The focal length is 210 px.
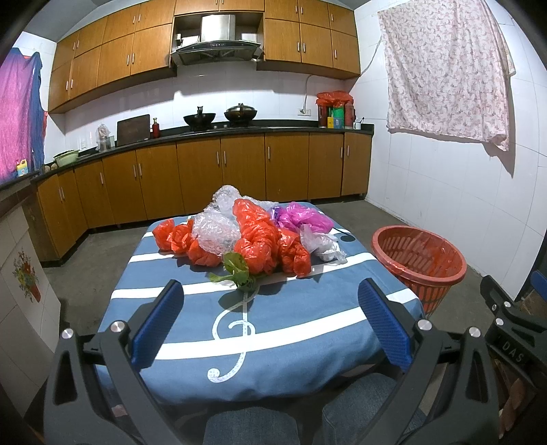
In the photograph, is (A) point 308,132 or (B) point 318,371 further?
(A) point 308,132

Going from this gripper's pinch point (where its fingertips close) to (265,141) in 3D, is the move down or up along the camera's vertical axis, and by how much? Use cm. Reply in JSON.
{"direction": "up", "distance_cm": 74.5}

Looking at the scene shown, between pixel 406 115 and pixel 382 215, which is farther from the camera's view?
pixel 382 215

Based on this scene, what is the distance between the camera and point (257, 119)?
211.8cm

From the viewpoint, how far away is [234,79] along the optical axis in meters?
1.864

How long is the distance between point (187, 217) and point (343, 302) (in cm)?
53.5

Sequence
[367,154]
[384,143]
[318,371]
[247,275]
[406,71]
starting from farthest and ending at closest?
1. [367,154]
2. [384,143]
3. [406,71]
4. [247,275]
5. [318,371]

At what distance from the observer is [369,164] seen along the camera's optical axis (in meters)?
2.067

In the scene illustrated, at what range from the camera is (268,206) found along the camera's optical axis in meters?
0.508

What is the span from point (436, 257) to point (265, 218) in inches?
21.07

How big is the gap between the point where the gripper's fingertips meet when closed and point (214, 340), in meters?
0.189

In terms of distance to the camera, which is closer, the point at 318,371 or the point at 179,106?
the point at 318,371

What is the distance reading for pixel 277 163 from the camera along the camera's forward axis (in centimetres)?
182.9

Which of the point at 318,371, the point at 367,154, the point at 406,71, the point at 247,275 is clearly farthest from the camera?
the point at 367,154

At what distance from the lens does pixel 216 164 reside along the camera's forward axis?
66.78 inches

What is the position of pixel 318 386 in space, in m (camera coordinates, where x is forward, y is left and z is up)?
(0.211, -0.061, -0.214)

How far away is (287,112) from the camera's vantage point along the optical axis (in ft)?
7.096

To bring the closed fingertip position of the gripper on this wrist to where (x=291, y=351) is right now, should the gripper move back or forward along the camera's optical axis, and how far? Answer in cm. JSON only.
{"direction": "forward", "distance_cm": 10.6}

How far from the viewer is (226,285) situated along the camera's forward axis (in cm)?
35.8

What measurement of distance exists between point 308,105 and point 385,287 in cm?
240.1

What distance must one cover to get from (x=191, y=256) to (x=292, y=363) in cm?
26.9

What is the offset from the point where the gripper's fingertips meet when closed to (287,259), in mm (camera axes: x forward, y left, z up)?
(246, -26, -30)

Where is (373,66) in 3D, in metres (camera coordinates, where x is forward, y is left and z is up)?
(1.566, -1.064, 1.668)

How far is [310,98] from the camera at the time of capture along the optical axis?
2.152 meters

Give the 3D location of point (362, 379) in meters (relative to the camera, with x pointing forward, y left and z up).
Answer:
(0.238, -0.139, -0.241)

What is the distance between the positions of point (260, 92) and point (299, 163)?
3.207 ft

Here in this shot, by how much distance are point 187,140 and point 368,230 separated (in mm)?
1672
